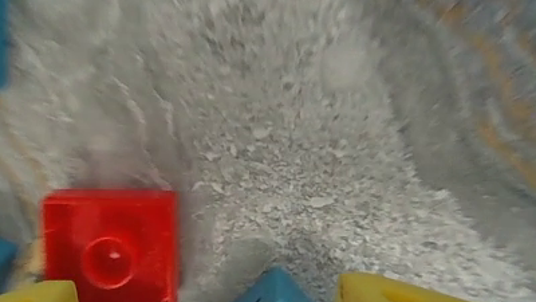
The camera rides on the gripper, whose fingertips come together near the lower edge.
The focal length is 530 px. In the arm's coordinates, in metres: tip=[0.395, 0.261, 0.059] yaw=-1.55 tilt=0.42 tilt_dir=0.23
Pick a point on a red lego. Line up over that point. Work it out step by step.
Red lego: at (110, 242)
Going straight down, the gripper lands at: (220, 235)
Offset right in the image ≈ -0.025 m
Offset up in the image ≈ 0.002 m
Image right, in the arm's axes = (cos(yaw), sin(yaw)) = (cos(-1.55), sin(-1.55)) = (0.021, -1.000)
Image up, in the arm's axes = (-sin(yaw), cos(yaw)) = (1.000, 0.021)
Move = offset right × image right + offset up × image up = -0.025 × (0.021, -1.000) + 0.002 × (1.000, 0.021) = (0.001, 0.025) m
Target = tip + move = (0.395, 0.261) + (0.001, 0.025) = (0.396, 0.286) m
Length of the move = √(0.001² + 0.025²) = 0.025 m
Already lined up (within 0.02 m)? 0.025 ≥ 0.02, so no
